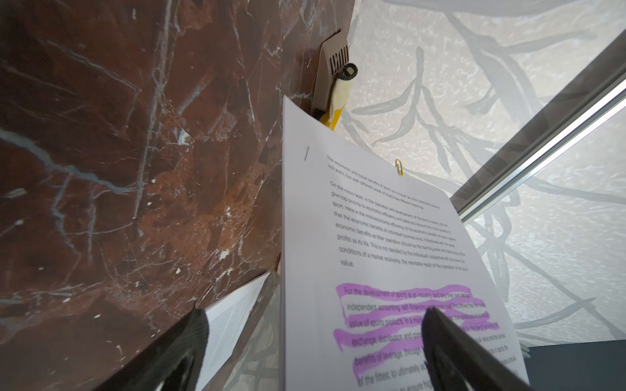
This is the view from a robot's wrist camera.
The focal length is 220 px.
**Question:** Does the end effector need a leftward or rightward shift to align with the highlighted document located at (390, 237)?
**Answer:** From what I can see, right.

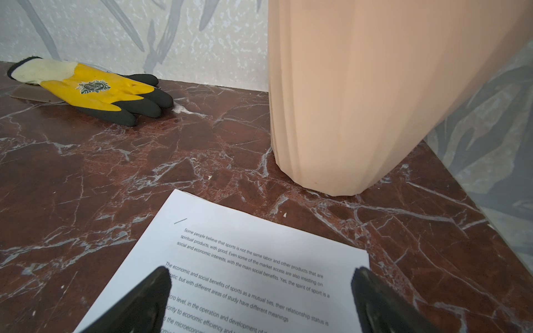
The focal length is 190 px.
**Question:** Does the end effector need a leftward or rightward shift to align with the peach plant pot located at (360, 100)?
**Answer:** From what I can see, right.

